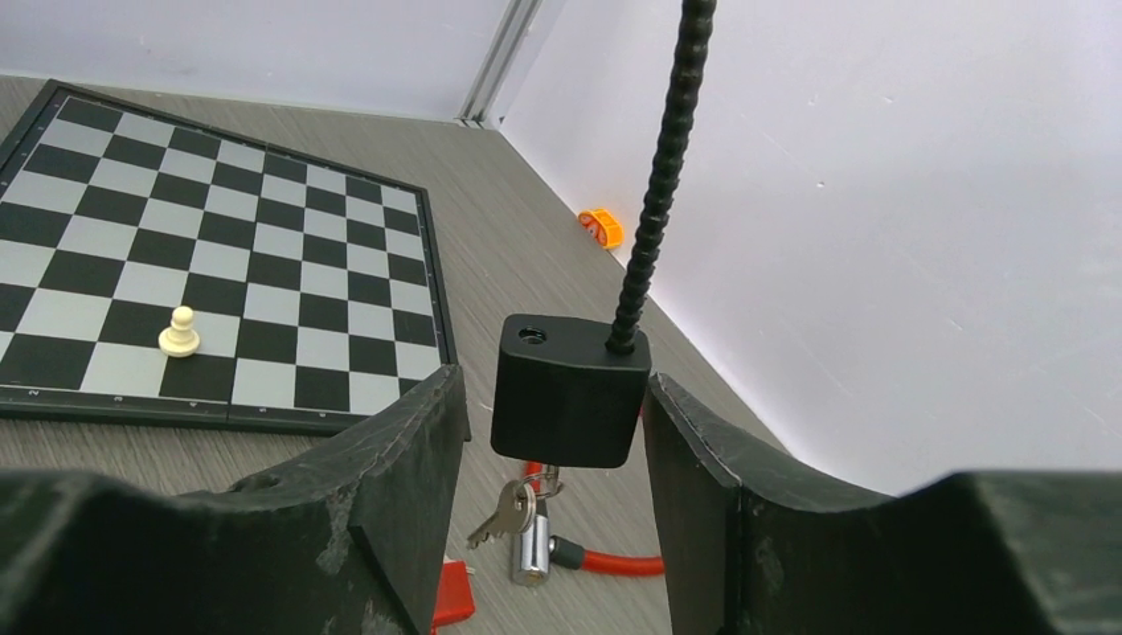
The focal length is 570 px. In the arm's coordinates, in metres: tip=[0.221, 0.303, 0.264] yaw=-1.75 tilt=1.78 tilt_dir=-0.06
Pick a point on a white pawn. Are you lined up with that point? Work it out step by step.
White pawn: at (180, 338)
Going straight down, the gripper lands at: (552, 383)
Error right in the image: about -0.150 m
Error up in the image: about 0.158 m
Image right, in the arm's axes = (cos(yaw), sin(yaw)) = (cos(-1.75), sin(-1.75)) = (-0.178, -0.984)
Image up, in the arm's axes = (-sin(yaw), cos(yaw)) = (0.984, -0.178)
Move = error right * image right + error up * image up = -0.150 * (-0.178, -0.984) + 0.158 * (0.984, -0.178) = (0.182, 0.119) m
Goal = tip + move = (0.221, 0.303) + (0.182, 0.119) = (0.403, 0.422) m
Distance to move = sqrt(0.182^2 + 0.119^2) = 0.217 m
Lined up (within 0.02 m)? 0.217 >= 0.02, so no
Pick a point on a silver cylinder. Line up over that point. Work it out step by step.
Silver cylinder: at (531, 578)
Going straight down, the gripper lands at: (552, 383)
Error right in the image: about 0.106 m, after correcting for the viewing angle (in raw pixels, the point is left of the landing spot)
Error up in the image: about 0.087 m, after correcting for the viewing angle (in raw pixels, the point is below the landing spot)
Image right, in the arm's axes = (cos(yaw), sin(yaw)) = (cos(-1.75), sin(-1.75)) = (-0.178, -0.984)
Image up, in the arm's axes = (-sin(yaw), cos(yaw)) = (0.984, -0.178)
Move = error right * image right + error up * image up = 0.106 * (-0.178, -0.984) + 0.087 * (0.984, -0.178) = (0.067, -0.120) m
Goal = tip + move = (0.221, 0.303) + (0.067, -0.120) = (0.288, 0.183) m
Distance to move = sqrt(0.067^2 + (-0.120)^2) = 0.137 m
Lined up to begin with (within 0.02 m)? 0.137 >= 0.02, so no
